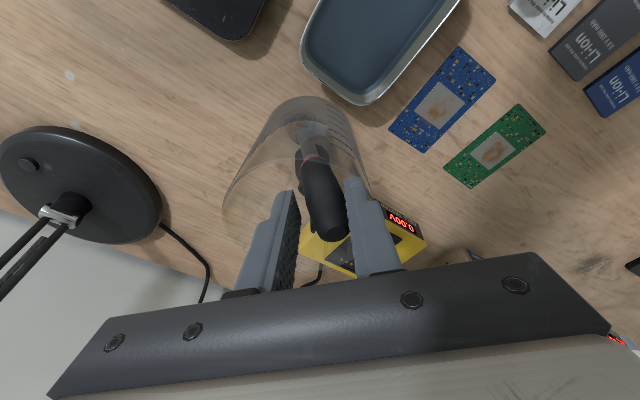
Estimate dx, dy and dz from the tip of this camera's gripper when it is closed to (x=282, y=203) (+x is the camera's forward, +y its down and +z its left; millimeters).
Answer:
(-17, 2, 20)

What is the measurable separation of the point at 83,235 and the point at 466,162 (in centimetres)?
48.8

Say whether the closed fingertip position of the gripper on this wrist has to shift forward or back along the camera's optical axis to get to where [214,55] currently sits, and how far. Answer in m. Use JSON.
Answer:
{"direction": "forward", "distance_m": 0.080}

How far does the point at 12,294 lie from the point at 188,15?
0.38 meters

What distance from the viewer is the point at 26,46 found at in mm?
230

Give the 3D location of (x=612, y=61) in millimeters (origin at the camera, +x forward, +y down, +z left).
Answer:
(231, -120, -254)

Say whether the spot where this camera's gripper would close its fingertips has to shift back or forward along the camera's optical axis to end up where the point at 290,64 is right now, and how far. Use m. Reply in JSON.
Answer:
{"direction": "forward", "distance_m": 0.084}

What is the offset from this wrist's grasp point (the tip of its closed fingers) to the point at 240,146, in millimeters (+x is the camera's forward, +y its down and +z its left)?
(135, -57, 87)

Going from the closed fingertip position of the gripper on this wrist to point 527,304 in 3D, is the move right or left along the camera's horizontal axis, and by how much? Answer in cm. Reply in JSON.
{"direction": "right", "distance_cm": 3.8}

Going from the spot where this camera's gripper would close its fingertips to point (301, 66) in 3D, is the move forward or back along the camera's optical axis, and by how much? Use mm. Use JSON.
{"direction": "forward", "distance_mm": 84}

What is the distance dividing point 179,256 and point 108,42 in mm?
287

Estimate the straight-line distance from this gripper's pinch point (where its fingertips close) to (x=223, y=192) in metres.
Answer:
0.21

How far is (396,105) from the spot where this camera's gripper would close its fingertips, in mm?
157

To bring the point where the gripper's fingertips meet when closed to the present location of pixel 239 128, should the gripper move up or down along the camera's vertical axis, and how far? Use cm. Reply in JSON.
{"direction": "up", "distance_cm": 7.3}

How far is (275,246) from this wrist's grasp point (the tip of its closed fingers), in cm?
5.4

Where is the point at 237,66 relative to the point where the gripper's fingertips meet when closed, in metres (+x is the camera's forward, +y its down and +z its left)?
(0.085, -0.119, 0.075)

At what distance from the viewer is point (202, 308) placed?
0.07m

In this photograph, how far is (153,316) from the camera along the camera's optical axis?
0.228ft

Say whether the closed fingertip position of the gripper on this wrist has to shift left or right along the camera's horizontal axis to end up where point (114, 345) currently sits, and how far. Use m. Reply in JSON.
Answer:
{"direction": "left", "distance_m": 0.050}

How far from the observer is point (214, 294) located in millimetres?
454
